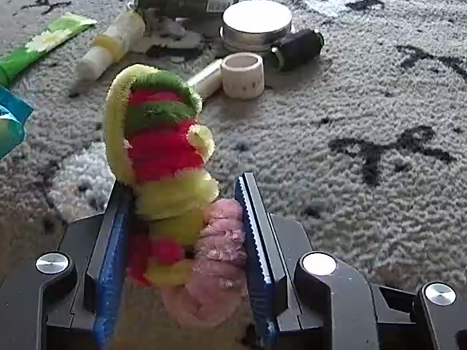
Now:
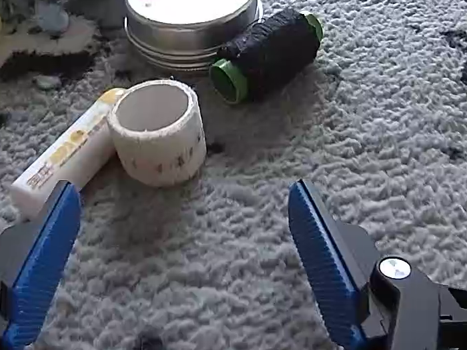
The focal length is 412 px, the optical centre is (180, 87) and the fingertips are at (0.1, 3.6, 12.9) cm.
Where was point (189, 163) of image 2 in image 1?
[257, 87]
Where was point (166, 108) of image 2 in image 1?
[248, 62]
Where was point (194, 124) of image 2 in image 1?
[260, 69]
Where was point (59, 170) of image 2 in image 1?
[198, 86]
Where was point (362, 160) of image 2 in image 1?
[339, 93]
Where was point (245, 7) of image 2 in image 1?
[285, 27]
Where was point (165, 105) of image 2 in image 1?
[247, 61]
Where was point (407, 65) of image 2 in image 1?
[370, 59]
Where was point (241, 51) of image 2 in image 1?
[282, 44]
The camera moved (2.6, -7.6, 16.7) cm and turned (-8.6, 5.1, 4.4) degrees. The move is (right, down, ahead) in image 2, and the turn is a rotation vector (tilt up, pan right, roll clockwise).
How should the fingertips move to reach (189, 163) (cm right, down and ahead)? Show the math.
Match in image 1: (257, 87)
Lens distortion: small
Without the rotation = (257, 87) rotated by (8.6, -5.1, -4.4) degrees = (218, 21)
Shift in y = 21 - 163 = -142 px
Pixels from centre = 21 - 87 = -66 px
Depth = (focal length * move down - pixels from centre * move ahead) / shift = (412 * (-7.6) - (-66) * 16.7) / (-142) = (-3131.2 - (-1102.2)) / (-142) = -2029 / (-142) = 14.3 cm
Right of the camera = (x - centre x) * depth / focal length = (189 - 180) * 14.3 / 412 = 0.3 cm
Down from the camera = (y - centre y) * depth / focal length = (163 - 87) * 14.3 / 412 = 2.6 cm
Offset = (right, down, depth) - fingertips = (0.3, 2.6, 14.3) - (0.1, 3.6, 12.9) = (0.2, -1.0, 1.4) cm
If I closed now, would that point be between the fingertips? no
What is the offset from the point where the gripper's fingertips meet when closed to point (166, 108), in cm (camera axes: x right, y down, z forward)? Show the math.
Match in image 1: (248, 62)
Lens distortion: small
Without the rotation = (248, 62) rotated by (8.6, -5.1, -4.4) degrees = (207, -4)
Shift in y = -4 - 108 = -112 px
Pixels from centre = -4 - 87 = -91 px
Depth = (focal length * move down - pixels from centre * move ahead) / shift = (412 * (-7.6) - (-91) * 16.7) / (-112) = (-3131.2 - (-1519.7)) / (-112) = -1611.5 / (-112) = 14.4 cm
Right of the camera = (x - centre x) * depth / focal length = (166 - 180) * 14.4 / 412 = -0.5 cm
Down from the camera = (y - centre y) * depth / focal length = (108 - 87) * 14.4 / 412 = 0.7 cm
Offset = (right, down, depth) - fingertips = (-0.5, 0.7, 14.4) - (0.1, 3.6, 12.9) = (-0.6, -2.9, 1.5) cm
If I closed now, would that point be between the fingertips? no
